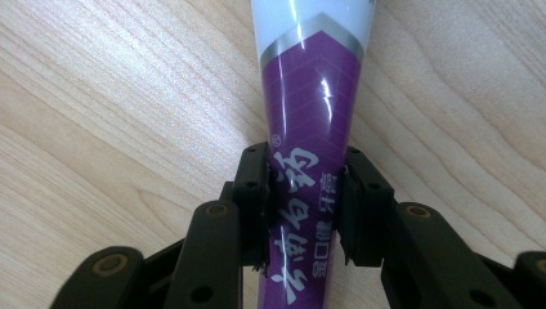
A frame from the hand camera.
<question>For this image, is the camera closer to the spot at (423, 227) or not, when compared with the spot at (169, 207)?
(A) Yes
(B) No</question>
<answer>A</answer>
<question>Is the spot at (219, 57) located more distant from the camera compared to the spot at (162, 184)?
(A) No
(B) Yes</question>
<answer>A</answer>
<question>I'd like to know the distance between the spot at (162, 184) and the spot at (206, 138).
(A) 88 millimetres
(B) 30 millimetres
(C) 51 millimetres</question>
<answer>B</answer>
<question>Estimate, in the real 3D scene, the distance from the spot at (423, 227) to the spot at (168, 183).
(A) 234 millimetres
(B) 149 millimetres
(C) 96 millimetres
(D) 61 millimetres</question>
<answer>C</answer>
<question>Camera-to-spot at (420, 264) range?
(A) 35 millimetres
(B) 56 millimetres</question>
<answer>B</answer>
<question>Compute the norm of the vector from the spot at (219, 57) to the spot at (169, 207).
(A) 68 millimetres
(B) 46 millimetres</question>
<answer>A</answer>
